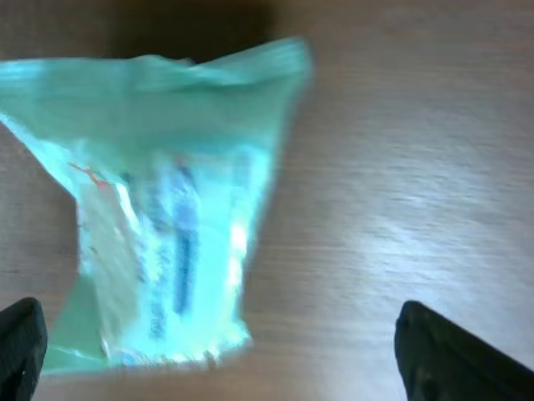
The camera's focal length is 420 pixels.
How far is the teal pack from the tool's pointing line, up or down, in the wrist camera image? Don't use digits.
Up: four centimetres.
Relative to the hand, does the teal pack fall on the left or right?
Left.
